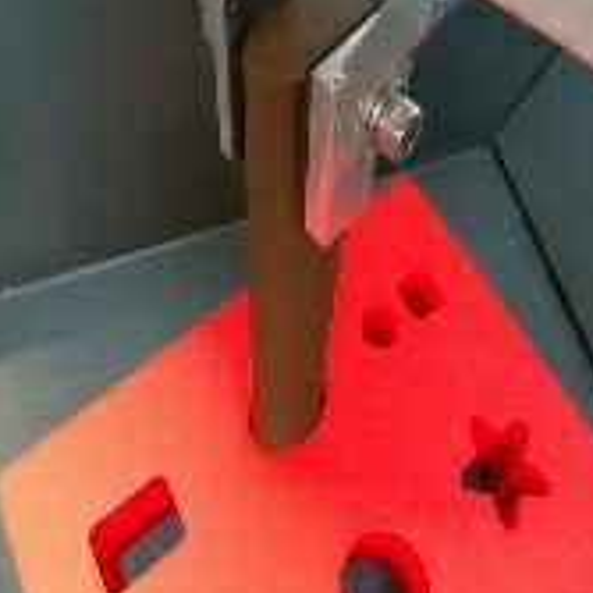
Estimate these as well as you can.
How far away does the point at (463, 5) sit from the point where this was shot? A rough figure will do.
30 centimetres

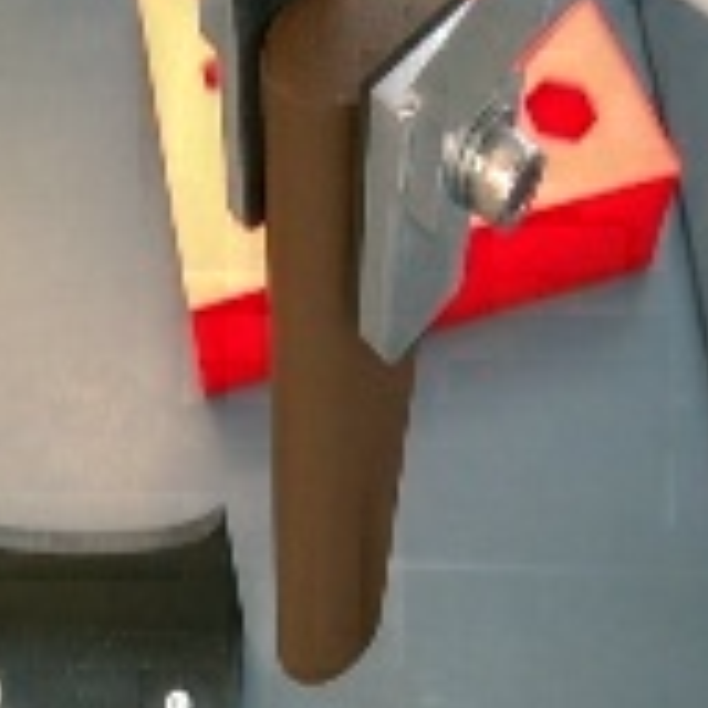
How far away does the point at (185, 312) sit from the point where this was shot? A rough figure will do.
43 centimetres

